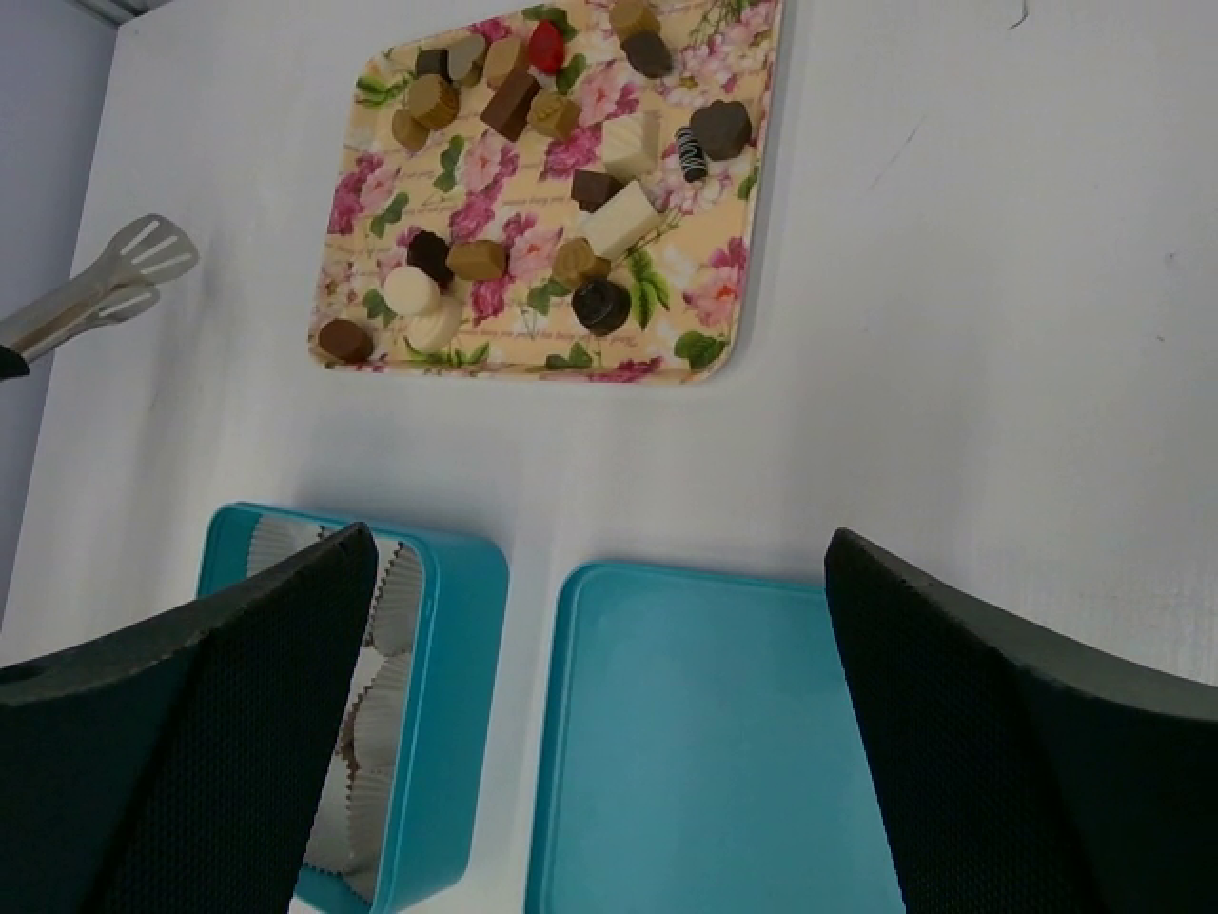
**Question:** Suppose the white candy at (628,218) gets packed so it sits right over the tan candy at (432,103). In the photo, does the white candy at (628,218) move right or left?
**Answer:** left

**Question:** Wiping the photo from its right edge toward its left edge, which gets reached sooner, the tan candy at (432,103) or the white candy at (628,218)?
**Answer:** the white candy

